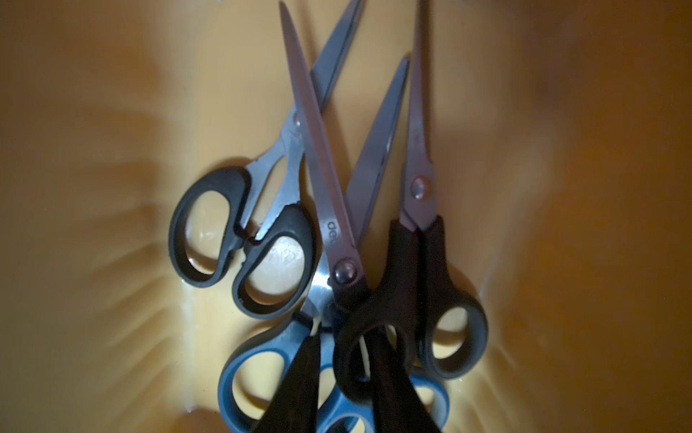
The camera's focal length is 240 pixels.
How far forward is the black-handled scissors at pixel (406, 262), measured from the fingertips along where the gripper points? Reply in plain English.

0.3 inches from the fingertips.

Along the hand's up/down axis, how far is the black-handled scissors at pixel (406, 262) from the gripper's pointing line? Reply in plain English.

Moving 1.4 inches up aligns it.

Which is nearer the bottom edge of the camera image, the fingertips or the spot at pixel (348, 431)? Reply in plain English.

The spot at pixel (348, 431) is closer to the bottom edge than the fingertips.

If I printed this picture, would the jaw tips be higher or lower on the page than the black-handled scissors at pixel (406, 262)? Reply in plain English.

The jaw tips are lower in the picture.

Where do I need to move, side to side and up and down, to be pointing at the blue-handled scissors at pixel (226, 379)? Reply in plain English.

Roughly 2.1 inches left and 1.0 inches down.

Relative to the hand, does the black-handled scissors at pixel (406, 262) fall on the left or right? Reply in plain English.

Going by the photo, right.

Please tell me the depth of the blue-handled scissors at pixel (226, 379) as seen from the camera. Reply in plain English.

Close to 4.4 inches.

